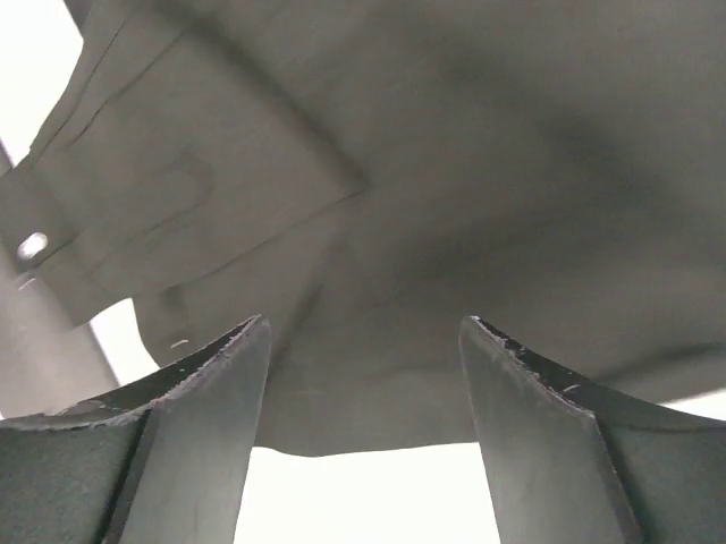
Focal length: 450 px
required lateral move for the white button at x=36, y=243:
left
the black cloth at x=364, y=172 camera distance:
25.0 cm
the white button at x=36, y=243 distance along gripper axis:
12.3 cm
